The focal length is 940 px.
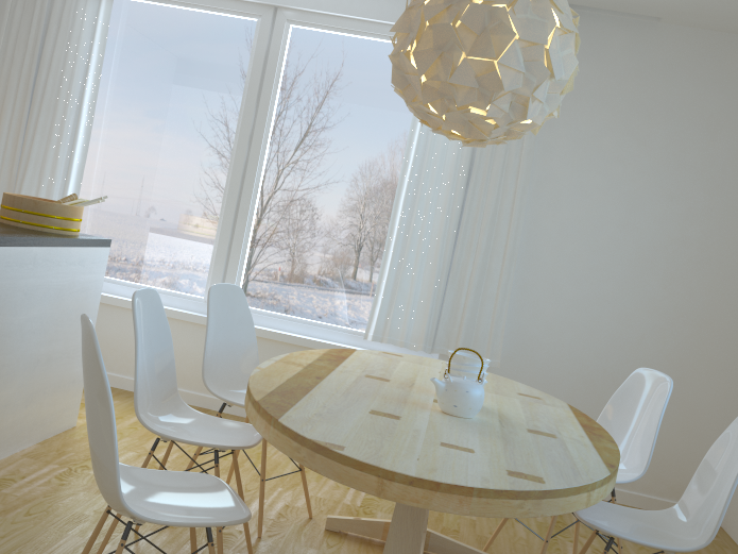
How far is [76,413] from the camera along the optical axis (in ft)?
15.3

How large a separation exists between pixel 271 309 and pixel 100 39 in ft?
6.42

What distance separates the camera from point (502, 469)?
236 cm

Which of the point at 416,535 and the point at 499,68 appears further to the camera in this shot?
the point at 499,68

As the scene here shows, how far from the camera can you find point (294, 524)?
389 centimetres

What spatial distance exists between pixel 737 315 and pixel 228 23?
341cm

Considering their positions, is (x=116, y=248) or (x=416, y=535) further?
(x=116, y=248)

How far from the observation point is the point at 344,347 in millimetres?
5518

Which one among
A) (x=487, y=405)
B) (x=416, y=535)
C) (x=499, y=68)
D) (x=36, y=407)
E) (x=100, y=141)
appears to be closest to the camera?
(x=416, y=535)

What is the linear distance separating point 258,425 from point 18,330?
1.76m

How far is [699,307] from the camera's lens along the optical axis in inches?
210

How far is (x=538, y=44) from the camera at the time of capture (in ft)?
9.54

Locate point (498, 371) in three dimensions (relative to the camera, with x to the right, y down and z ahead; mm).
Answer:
(743, 541, 5474)

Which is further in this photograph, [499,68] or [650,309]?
[650,309]

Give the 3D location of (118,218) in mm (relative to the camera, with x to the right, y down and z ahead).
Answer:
(-1563, -364, 5790)

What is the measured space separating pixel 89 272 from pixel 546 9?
2.56 meters

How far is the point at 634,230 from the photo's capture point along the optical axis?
5371 mm

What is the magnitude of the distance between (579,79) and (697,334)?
62.1 inches

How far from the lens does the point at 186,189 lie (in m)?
5.74

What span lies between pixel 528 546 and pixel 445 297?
159cm

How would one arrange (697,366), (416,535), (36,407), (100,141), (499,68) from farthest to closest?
1. (100,141)
2. (697,366)
3. (36,407)
4. (499,68)
5. (416,535)

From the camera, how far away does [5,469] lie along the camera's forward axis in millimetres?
3820

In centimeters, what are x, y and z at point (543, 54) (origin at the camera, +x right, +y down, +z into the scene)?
(54, -69, 291)
